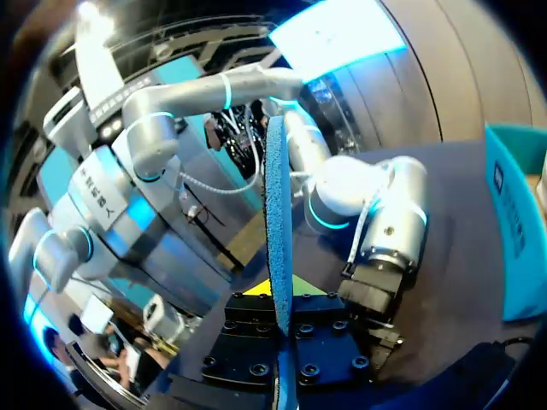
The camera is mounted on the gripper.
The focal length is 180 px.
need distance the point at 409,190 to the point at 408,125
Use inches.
64.1 inches.
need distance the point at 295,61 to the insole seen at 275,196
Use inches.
70.1 inches.
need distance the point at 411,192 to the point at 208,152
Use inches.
92.7 inches.
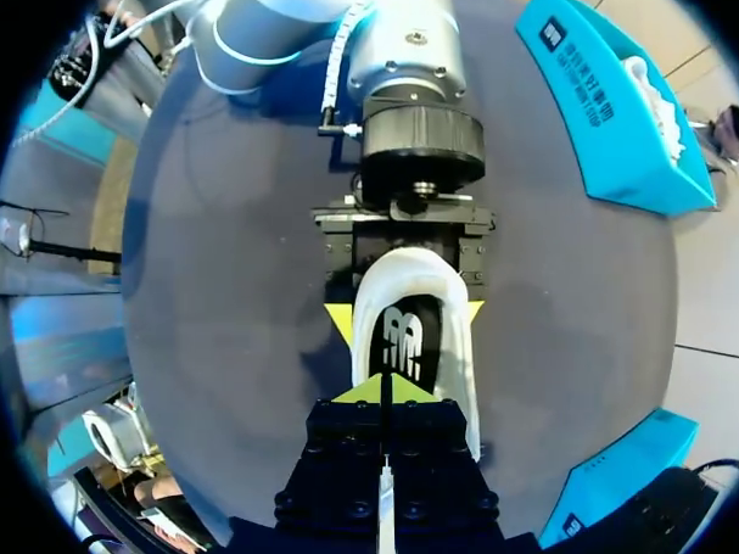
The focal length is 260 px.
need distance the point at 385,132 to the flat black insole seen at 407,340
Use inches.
5.5 inches.
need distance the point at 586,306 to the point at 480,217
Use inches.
8.0 inches.
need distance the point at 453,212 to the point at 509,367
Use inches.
6.8 inches.
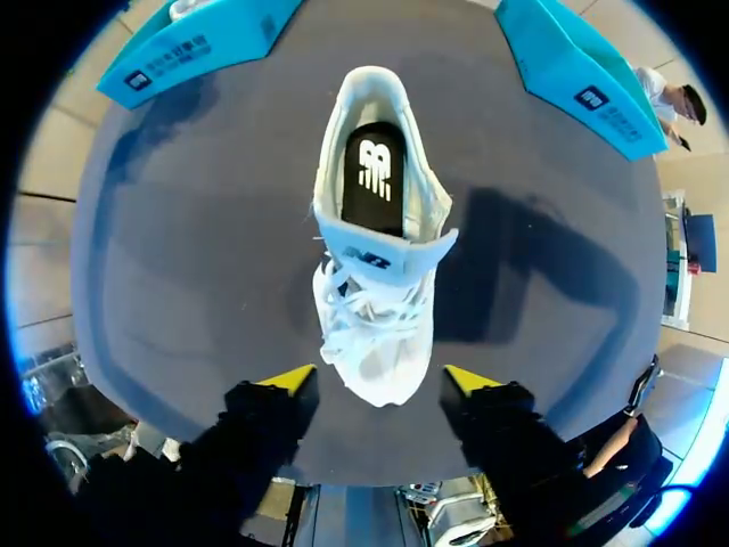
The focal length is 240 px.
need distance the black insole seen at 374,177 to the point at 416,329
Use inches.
5.3 inches.
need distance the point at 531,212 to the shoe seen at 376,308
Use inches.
9.6 inches.
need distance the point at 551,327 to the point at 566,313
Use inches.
1.4 inches.
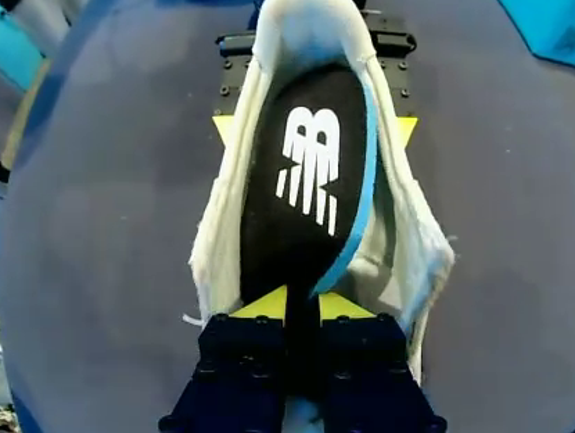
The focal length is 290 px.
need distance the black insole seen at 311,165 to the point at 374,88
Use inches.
1.6 inches.
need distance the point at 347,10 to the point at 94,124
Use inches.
10.4 inches.
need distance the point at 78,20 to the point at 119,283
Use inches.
17.3 inches.
